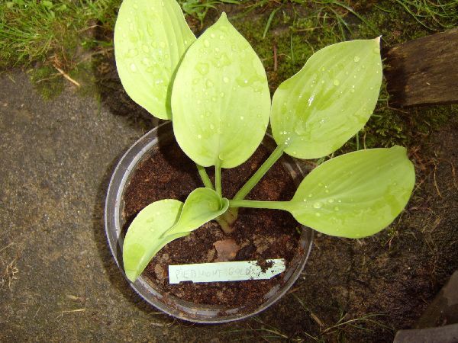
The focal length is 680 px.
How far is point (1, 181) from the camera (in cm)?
70.1
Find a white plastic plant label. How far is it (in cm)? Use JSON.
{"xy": [224, 270], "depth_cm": 59.0}
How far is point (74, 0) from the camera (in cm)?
70.8
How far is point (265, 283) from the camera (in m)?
0.596
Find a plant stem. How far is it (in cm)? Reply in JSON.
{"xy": [259, 204], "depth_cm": 53.1}
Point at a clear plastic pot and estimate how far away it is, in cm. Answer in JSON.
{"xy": [146, 283], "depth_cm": 58.2}
